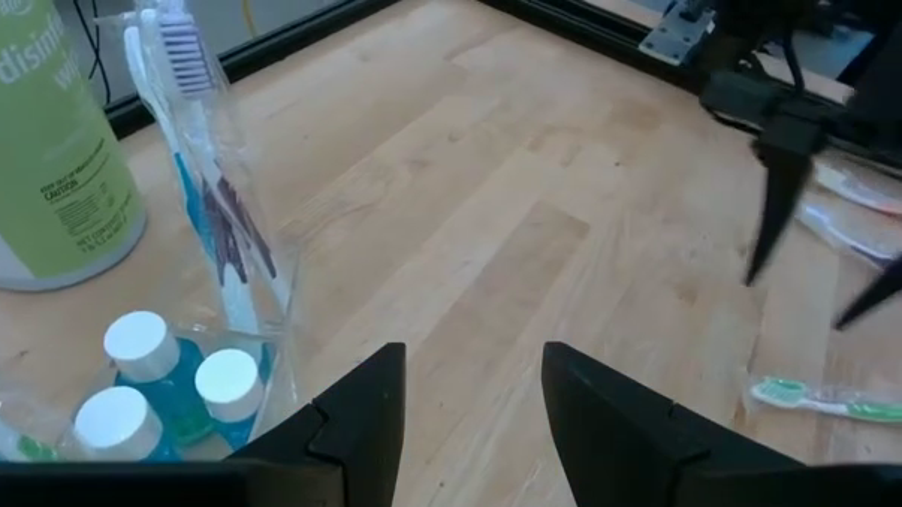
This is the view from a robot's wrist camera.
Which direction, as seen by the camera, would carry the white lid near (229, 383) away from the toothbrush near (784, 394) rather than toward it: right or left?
Left.
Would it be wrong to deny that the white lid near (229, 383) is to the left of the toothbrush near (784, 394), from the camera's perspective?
Yes.
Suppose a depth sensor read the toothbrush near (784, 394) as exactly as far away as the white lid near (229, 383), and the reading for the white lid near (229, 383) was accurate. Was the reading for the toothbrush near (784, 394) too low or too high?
Too low.
